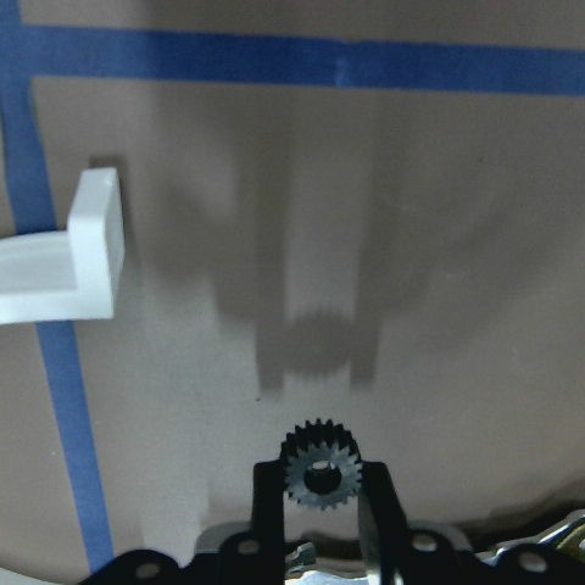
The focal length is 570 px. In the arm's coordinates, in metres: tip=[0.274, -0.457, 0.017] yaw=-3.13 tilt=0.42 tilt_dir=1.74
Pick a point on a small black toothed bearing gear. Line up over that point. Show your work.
Small black toothed bearing gear: pixel (319, 453)
Where the gripper would land: (320, 497)
Error right in the picture ≈ -0.002 m
Error up in the picture ≈ 0.020 m
Picture right, in the arm's axes = (cos(yaw), sin(yaw)) = (cos(-3.13), sin(-3.13)) = (-1.000, -0.012)
Picture up, in the arm's axes = (-sin(yaw), cos(yaw)) = (0.012, -1.000)
Move = error right * picture right + error up * picture up = -0.002 * (-1.000, -0.012) + 0.020 * (0.012, -1.000) = (0.002, -0.020) m
Target = tip + move = (0.274, -0.457) + (0.002, -0.020) = (0.276, -0.477) m
Length of the move = sqrt(0.002^2 + (-0.020)^2) = 0.02010 m
Lined up before moving (within 0.02 m)? 0.02010 >= 0.02, so no
